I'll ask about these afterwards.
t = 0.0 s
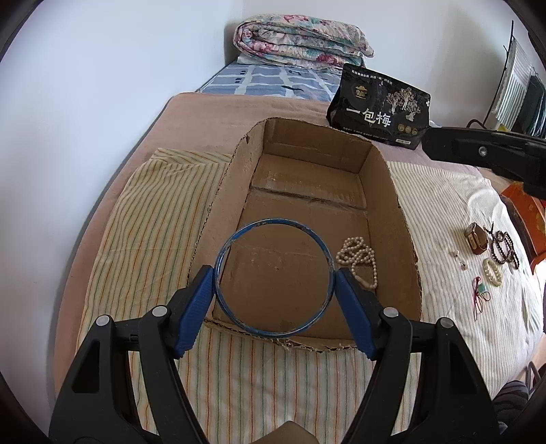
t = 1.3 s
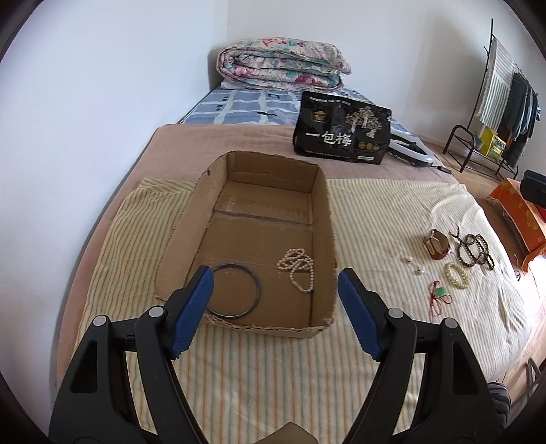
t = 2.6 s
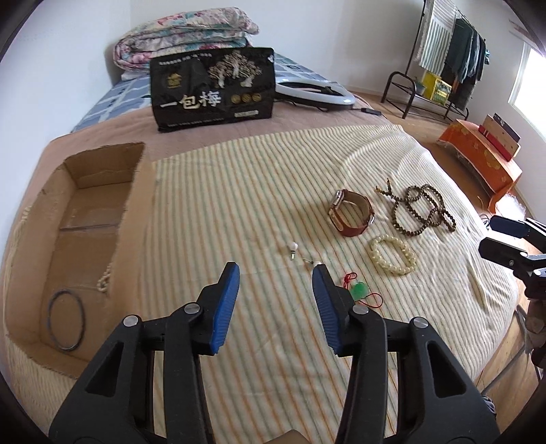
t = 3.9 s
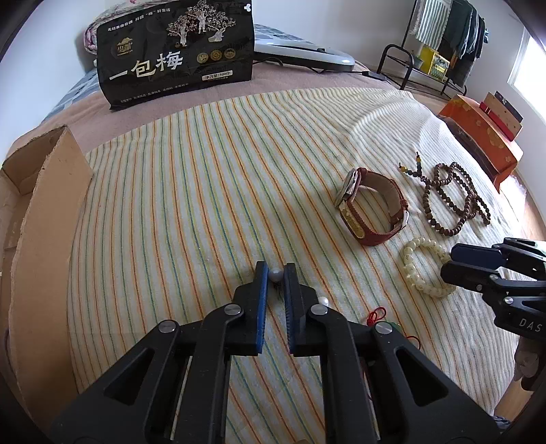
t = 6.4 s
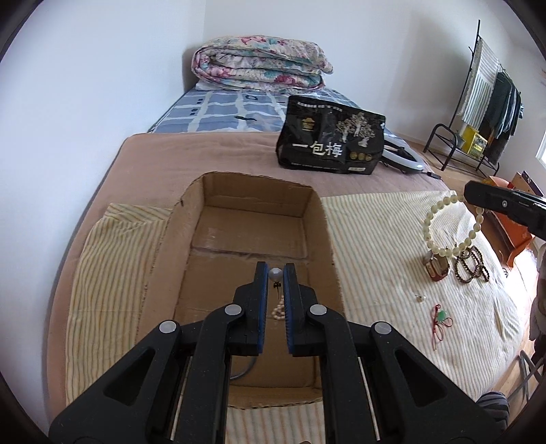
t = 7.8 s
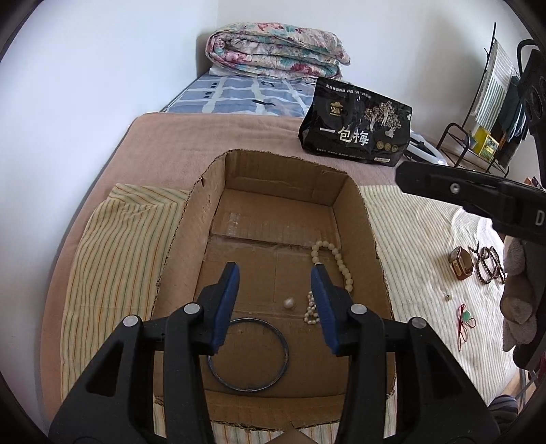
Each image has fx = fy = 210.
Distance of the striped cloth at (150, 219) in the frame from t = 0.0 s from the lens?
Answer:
21.8 cm
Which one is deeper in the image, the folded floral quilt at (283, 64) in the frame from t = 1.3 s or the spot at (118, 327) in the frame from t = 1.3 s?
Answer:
the folded floral quilt at (283, 64) in the frame from t = 1.3 s
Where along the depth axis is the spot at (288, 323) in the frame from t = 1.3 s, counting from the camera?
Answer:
21.3 cm
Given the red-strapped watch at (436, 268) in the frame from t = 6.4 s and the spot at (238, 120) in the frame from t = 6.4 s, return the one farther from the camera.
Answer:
the spot at (238, 120) in the frame from t = 6.4 s
